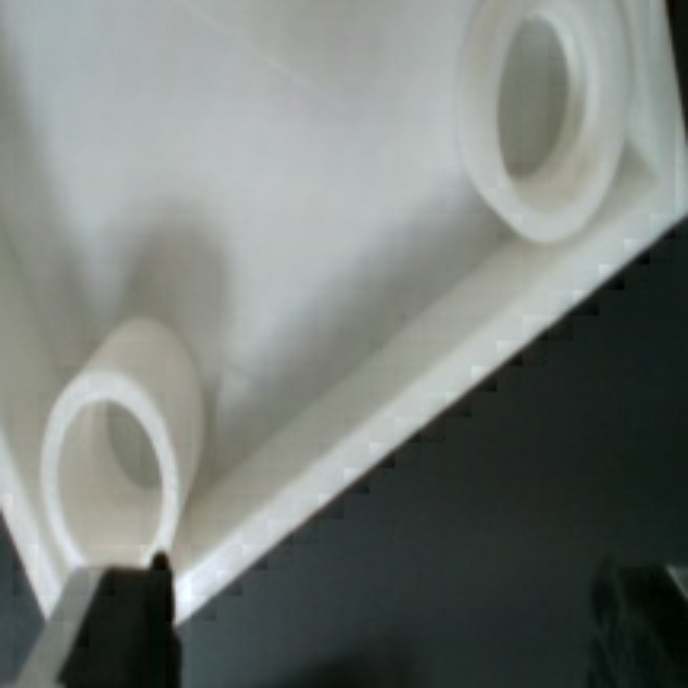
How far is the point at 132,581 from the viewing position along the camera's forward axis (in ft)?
0.247

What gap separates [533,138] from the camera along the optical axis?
131 millimetres

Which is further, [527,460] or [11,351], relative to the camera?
[527,460]

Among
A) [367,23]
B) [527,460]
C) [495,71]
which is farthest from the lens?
[527,460]

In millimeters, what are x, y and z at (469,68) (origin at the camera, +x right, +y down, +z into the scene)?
(31, -39, 125)

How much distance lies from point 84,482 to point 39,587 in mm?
17

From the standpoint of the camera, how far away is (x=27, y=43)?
0.425ft

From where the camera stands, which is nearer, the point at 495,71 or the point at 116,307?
the point at 495,71

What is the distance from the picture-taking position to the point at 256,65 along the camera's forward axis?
0.131 m

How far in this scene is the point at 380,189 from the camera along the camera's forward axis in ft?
0.448

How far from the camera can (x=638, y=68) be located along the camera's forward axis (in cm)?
11.4

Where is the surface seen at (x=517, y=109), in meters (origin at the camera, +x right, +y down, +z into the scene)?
(0.045, -0.034, 0.131)

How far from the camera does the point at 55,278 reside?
140 mm

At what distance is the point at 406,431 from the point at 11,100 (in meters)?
0.113

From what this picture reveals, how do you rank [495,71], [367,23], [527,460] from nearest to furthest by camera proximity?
[495,71], [367,23], [527,460]

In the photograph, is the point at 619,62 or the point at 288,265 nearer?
the point at 619,62

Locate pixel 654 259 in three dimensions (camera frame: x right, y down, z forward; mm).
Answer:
(90, -14, 145)

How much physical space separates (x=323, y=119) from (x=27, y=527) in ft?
0.307

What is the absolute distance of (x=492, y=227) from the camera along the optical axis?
5.45 inches

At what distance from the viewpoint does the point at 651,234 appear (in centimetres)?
11.3

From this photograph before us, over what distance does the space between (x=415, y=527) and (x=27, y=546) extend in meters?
0.106

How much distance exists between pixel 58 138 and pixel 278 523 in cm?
8.2

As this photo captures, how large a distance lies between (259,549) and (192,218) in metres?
0.053
